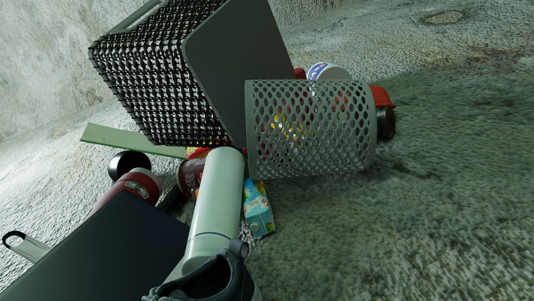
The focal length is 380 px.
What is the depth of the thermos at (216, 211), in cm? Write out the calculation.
Edges: (222, 146), (194, 269)
Physical span across the line of sight ~ 18.0 cm
Span in pixels = sqrt((222 - 194)**2 + (269 - 146)**2) = 126 px
Distance from the camera = focal length * physical span / span in pixels = 380 * 18.0 / 126 = 54.3 cm
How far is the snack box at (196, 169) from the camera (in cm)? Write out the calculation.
Edges: (176, 179), (248, 168)
Physical span across the line of sight ~ 13.4 cm
Span in pixels = sqrt((248 - 176)**2 + (179 - 168)**2) = 73 px
Distance from the camera = focal length * physical span / span in pixels = 380 * 13.4 / 73 = 69.8 cm
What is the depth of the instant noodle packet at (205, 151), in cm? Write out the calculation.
Edges: (185, 153), (231, 142)
Physical span across the line of sight ~ 11.6 cm
Span in pixels = sqrt((231 - 185)**2 + (153 - 142)**2) = 47 px
Distance from the camera = focal length * physical span / span in pixels = 380 * 11.6 / 47 = 93.8 cm
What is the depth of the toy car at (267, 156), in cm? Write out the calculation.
Edges: (247, 153), (294, 153)
Physical span across the line of sight ~ 9.1 cm
Span in pixels = 294 - 247 = 47 px
Distance from the camera = focal length * physical span / span in pixels = 380 * 9.1 / 47 = 73.6 cm
